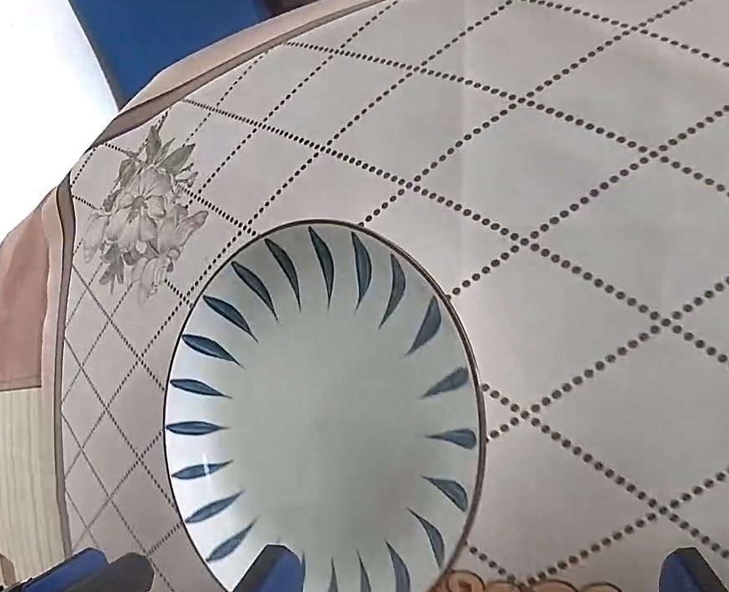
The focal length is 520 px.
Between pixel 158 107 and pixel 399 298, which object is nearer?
pixel 399 298

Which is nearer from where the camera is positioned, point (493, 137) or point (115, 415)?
point (493, 137)

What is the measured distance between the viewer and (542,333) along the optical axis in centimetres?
19.1

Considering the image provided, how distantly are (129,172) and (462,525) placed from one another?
1.277ft

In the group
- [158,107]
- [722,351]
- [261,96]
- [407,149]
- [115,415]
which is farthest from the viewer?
[158,107]

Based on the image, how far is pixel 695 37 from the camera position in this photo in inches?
6.96

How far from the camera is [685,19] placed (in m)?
0.181

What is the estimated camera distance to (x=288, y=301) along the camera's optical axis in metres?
0.260

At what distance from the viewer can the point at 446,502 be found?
0.199 meters

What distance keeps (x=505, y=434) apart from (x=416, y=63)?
0.192m

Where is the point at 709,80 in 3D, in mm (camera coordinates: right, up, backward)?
(134, 101, -171)

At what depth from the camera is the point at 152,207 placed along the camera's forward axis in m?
0.374

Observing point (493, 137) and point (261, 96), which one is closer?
point (493, 137)

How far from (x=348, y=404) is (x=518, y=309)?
0.089 meters

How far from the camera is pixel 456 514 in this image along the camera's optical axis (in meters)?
0.195

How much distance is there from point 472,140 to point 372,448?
14.6cm

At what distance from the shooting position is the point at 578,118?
0.657 feet

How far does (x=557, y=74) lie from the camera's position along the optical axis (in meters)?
0.210

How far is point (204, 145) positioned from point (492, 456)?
0.284 metres

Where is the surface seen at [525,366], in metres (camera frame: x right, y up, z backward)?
(0.062, -0.027, -0.192)

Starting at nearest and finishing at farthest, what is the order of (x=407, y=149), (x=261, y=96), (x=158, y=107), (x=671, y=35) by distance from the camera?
(x=671, y=35), (x=407, y=149), (x=261, y=96), (x=158, y=107)

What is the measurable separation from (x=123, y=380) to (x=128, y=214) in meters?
0.134

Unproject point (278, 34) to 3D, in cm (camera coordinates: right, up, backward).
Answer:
(-6.9, 18.8, -33.6)
